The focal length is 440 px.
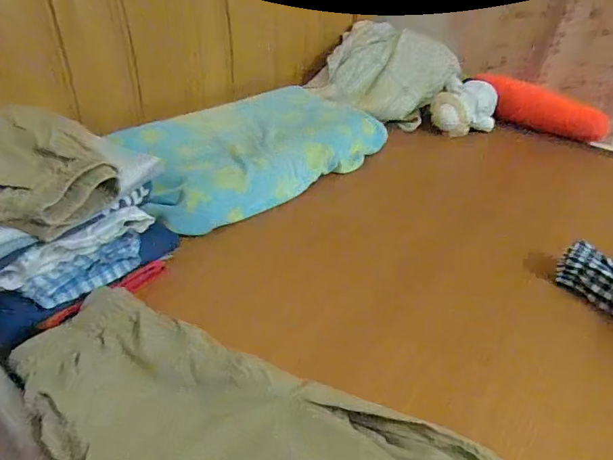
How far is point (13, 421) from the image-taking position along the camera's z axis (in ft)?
1.376

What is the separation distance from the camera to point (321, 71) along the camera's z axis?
1.239m

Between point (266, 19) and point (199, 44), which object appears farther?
point (266, 19)

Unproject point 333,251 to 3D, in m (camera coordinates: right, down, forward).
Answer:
(0.048, 0.038, 0.762)

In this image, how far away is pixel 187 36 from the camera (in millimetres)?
963

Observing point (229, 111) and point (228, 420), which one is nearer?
point (228, 420)

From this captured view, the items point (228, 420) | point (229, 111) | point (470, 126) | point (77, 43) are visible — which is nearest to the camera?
point (228, 420)

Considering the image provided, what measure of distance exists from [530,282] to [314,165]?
1.499ft

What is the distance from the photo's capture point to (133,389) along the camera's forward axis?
1.440ft

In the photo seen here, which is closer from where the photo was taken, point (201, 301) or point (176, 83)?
point (201, 301)

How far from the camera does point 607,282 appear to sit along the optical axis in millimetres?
640

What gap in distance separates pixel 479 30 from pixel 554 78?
0.265 metres

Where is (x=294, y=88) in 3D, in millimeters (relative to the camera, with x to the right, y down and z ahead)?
(-30, -353, 1098)

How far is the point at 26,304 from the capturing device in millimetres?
512

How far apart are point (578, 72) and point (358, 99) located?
653 millimetres

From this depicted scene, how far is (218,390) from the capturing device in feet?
1.491

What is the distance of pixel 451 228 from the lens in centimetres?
81.6

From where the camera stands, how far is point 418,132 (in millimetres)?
1227

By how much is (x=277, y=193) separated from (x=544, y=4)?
1009mm

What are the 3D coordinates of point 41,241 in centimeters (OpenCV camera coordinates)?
(-30.0, 1.3, 49.7)

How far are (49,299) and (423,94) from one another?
1.050m

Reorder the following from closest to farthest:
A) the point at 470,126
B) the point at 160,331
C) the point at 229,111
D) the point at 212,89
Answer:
the point at 160,331 < the point at 229,111 < the point at 212,89 < the point at 470,126

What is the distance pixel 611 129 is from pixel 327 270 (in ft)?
3.451
